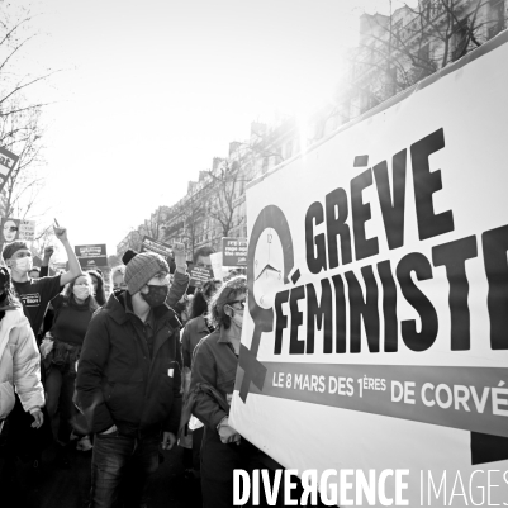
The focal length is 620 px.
Need the camera-distance difference: the person wearing beanie at <36, 317> minus the hooded jacket at <5, 343>. Use meters. Format: JSON
=> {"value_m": 1.30}
What's the range from the camera to point <342, 237>? Use meters. Format: JSON
=> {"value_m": 1.78}
Estimate, in the real 3D scene, the distance from the person wearing beanie at <36, 317> to the hooded jacket at <5, 343>. Use meters. Format: JSON
=> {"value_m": 1.31}
In this picture, how far from the camera is point <494, 374>? Use meters. Format: JSON
=> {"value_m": 1.40}
Say the depth of point <497, 233>. Use meters. Format: JSON
=> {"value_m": 1.41}
Judge whether point <489, 166> lies more than 2.2 m away from the camera. Format: JSON
=> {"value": false}
How much is the distance from point <494, 374> to point <342, 237>? Use meters. Format: JSON
=> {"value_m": 0.55}
